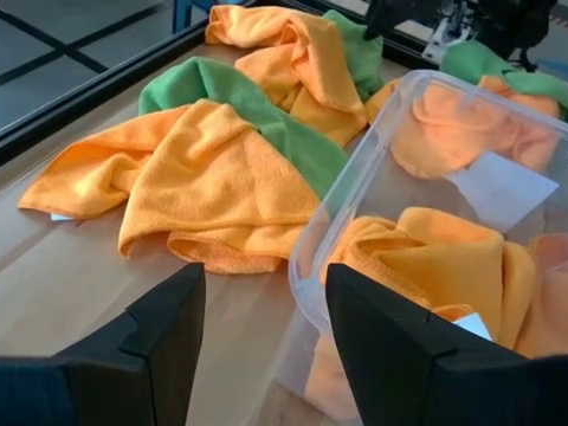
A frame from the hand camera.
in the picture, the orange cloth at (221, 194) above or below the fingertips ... above
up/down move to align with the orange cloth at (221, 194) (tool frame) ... 4.5 cm down
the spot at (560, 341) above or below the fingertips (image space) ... below
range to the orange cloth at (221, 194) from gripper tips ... 24.3 cm
